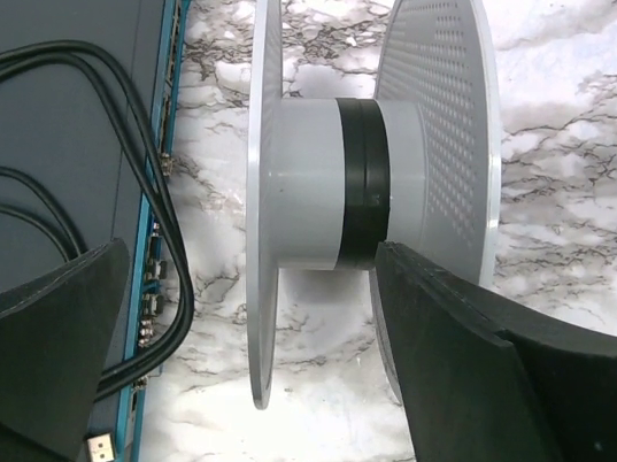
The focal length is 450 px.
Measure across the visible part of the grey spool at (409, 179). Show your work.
Real size ≈ 6.5 cm
Endpoints: (247, 179), (499, 179)
Size in pixels = 499 − 247 = 252 px
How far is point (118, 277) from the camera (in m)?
0.140
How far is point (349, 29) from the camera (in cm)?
32.6
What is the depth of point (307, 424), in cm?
30.3
